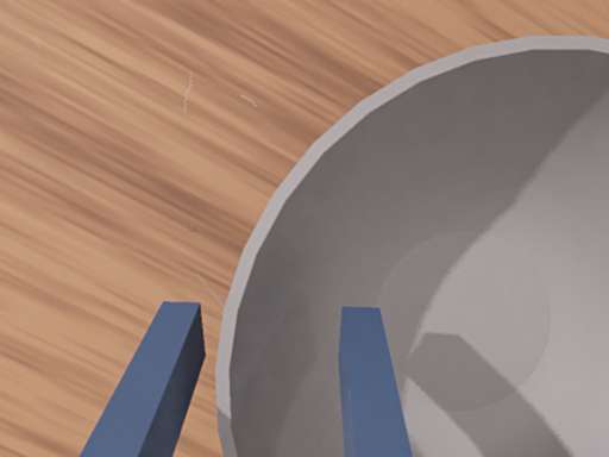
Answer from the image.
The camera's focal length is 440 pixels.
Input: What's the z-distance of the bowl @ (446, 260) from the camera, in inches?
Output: Around 5.9 inches
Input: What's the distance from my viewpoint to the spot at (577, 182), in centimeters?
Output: Around 13.8 centimeters
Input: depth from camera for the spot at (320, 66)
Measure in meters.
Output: Around 0.147 meters
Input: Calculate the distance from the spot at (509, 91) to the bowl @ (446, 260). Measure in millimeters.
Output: Around 60 millimeters
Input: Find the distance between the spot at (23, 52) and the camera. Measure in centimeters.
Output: Around 14.0 centimeters
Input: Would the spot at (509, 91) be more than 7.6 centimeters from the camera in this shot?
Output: Yep
